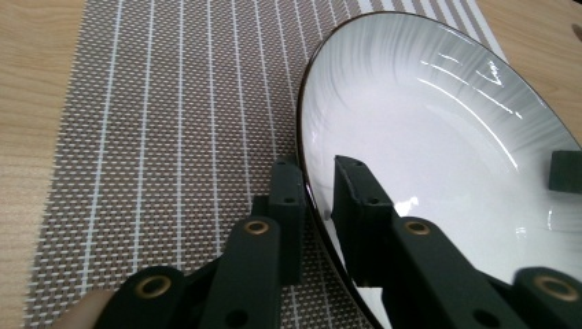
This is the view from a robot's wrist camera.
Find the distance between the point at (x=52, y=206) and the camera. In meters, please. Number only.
0.090
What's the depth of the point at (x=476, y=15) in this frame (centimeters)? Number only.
27.0
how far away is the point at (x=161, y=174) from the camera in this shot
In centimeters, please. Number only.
10.6
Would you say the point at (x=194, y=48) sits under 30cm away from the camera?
yep
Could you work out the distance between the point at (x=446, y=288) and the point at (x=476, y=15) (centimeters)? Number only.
30.6
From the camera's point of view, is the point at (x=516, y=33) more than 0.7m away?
nope
